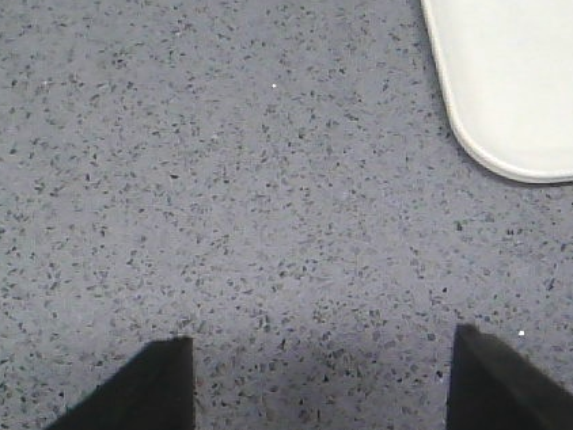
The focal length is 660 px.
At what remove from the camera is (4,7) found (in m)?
0.300

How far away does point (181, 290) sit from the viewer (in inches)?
9.61

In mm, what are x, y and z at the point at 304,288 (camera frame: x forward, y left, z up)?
(245, -7, -27)

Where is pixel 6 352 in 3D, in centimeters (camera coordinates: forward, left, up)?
(23.4, 9.5, -4.7)

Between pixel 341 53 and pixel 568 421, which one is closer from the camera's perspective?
pixel 568 421

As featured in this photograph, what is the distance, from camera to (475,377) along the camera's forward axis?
0.104 meters

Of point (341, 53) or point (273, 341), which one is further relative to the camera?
point (341, 53)

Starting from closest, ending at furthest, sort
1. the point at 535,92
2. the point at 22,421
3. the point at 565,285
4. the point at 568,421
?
the point at 568,421 < the point at 22,421 < the point at 565,285 < the point at 535,92

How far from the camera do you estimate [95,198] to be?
0.852 ft

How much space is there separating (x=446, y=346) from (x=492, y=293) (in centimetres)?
2.8

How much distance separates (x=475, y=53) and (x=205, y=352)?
0.174 meters

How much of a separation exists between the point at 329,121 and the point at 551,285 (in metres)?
0.110

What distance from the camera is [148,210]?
0.847 feet

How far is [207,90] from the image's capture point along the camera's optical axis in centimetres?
28.3

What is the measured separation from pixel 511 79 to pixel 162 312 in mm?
177

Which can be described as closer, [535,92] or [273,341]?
[273,341]

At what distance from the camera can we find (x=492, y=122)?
277mm

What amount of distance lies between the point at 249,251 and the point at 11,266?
3.35 inches

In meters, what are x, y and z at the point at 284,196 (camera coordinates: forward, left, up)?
(0.262, 0.001, 0.007)

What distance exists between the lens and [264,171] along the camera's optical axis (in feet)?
0.874

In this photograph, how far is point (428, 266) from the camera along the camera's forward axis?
0.249m

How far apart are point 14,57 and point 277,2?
4.53 inches

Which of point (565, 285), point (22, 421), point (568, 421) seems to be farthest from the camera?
point (565, 285)
